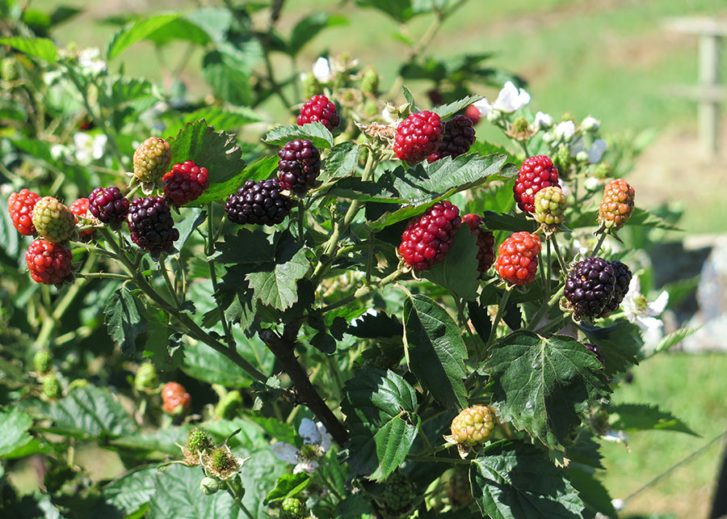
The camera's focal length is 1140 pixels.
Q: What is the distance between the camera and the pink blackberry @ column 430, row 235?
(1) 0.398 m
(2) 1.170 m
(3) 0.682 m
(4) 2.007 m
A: 1
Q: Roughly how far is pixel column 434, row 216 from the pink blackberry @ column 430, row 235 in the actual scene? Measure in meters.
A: 0.007 m
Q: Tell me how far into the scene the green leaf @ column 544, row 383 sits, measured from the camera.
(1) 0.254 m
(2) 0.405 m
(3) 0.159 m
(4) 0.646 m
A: 2
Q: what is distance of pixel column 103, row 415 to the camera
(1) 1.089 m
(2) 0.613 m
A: 2
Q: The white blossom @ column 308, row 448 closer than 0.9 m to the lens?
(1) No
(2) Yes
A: 2
